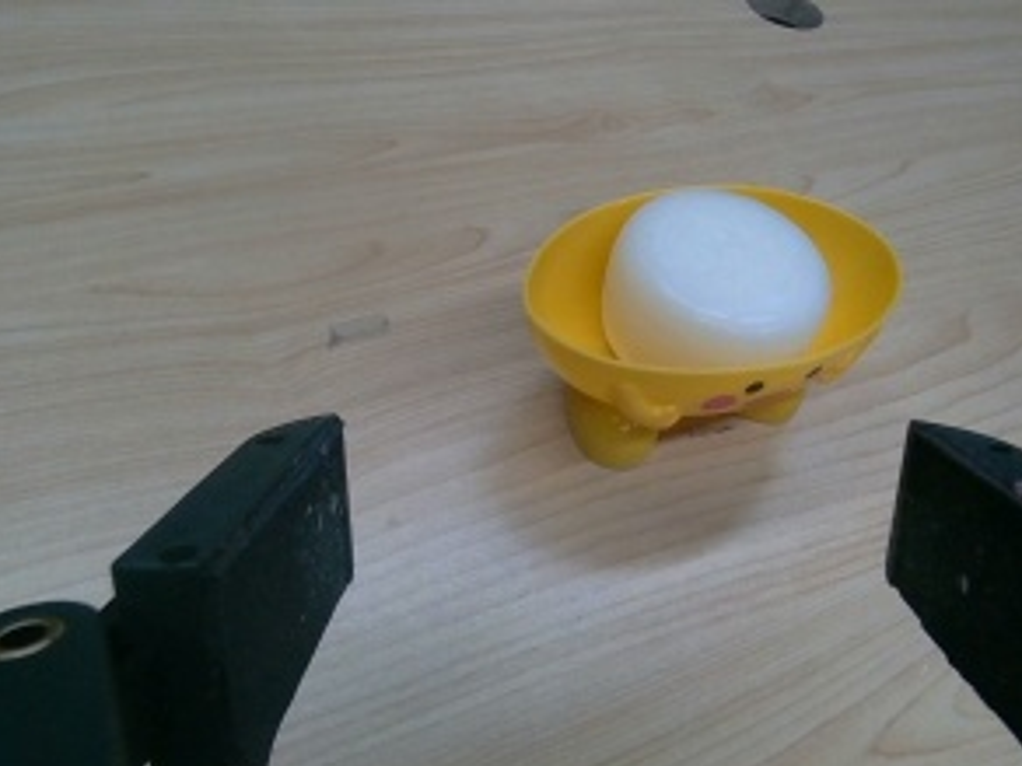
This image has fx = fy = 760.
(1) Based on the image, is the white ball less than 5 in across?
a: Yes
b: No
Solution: a: Yes
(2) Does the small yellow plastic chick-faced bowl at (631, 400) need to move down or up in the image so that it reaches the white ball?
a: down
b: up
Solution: b: up
